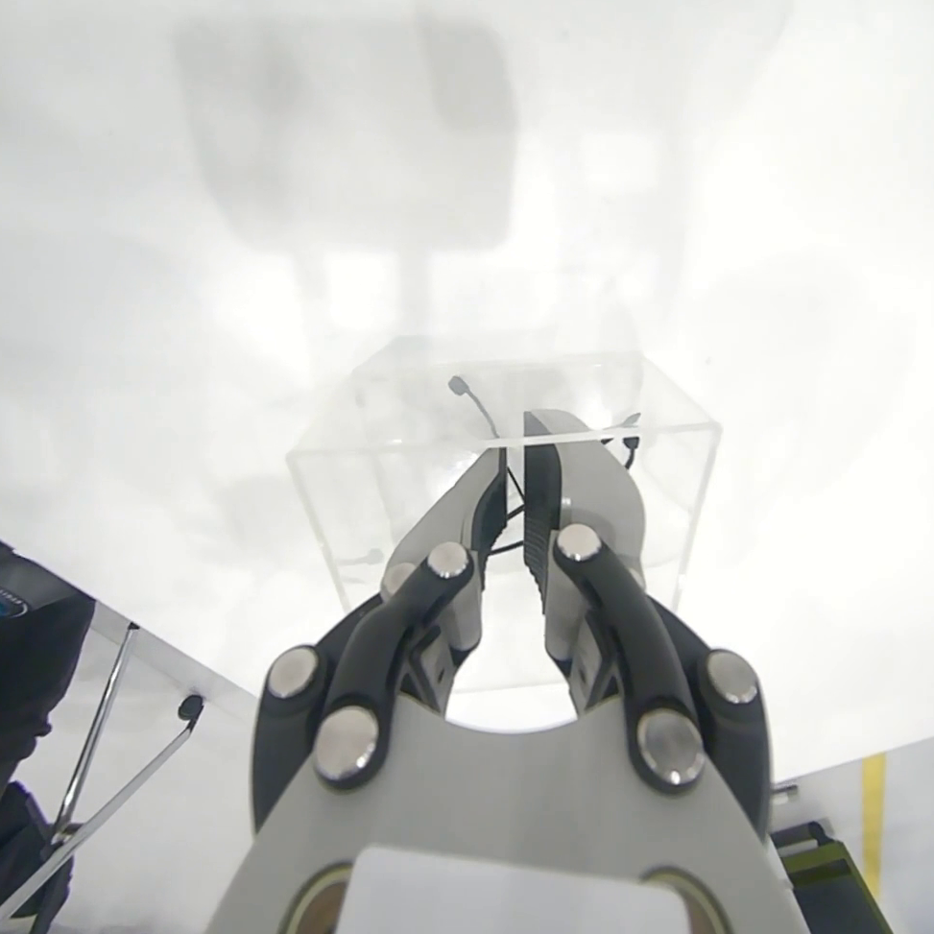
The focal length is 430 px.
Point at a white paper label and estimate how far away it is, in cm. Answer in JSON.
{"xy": [416, 915], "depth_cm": 4.4}
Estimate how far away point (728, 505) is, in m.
0.162
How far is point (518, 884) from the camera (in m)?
0.046
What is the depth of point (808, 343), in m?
0.131
